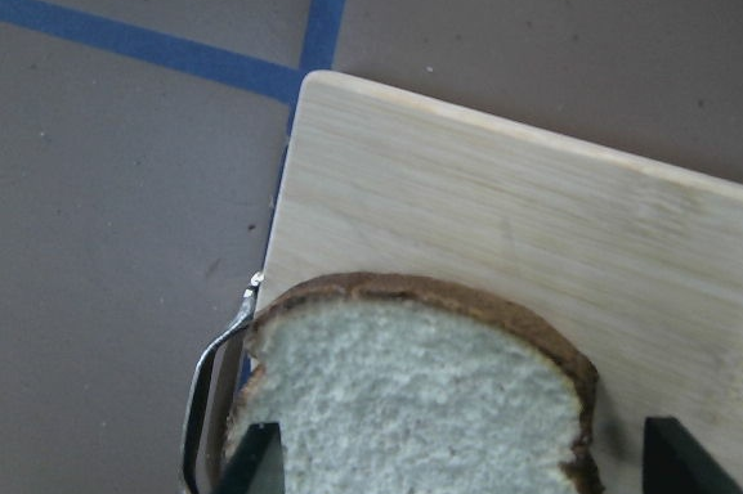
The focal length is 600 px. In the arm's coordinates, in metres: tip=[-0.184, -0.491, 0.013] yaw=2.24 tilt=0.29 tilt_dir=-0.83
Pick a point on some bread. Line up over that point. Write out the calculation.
Bread: at (425, 423)
Spot straight below the gripper: (458, 434)
Offset right in the picture ≈ -0.006 m
Offset up in the picture ≈ 0.006 m
Picture right, in the arm's axes = (cos(yaw), sin(yaw)) = (cos(2.24), sin(2.24)) = (-0.620, 0.784)
Picture up, in the arm's axes = (-sin(yaw), cos(yaw)) = (-0.784, -0.620)
Move = offset right * picture right + offset up * picture up = -0.006 * (-0.620, 0.784) + 0.006 * (-0.784, -0.620) = (-0.001, -0.008) m
Goal = tip + move = (-0.184, -0.491) + (-0.001, -0.008) = (-0.185, -0.499) m
Length of the move = sqrt((-0.001)^2 + (-0.008)^2) = 0.008 m
Lined up already (within 0.02 m)? 0.008 < 0.02, so yes
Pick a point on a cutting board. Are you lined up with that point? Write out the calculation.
Cutting board: at (515, 205)
Spot straight below the gripper: (458, 434)
Offset right in the picture ≈ 0.016 m
Offset up in the picture ≈ 0.062 m
Picture right, in the arm's axes = (cos(yaw), sin(yaw)) = (cos(2.24), sin(2.24)) = (-0.620, 0.784)
Picture up, in the arm's axes = (-sin(yaw), cos(yaw)) = (-0.784, -0.620)
Move = offset right * picture right + offset up * picture up = 0.016 * (-0.620, 0.784) + 0.062 * (-0.784, -0.620) = (-0.059, -0.026) m
Goal = tip + move = (-0.184, -0.491) + (-0.059, -0.026) = (-0.243, -0.517) m
Length of the move = sqrt((-0.059)^2 + (-0.026)^2) = 0.064 m
Lined up (within 0.02 m)? 0.064 >= 0.02, so no
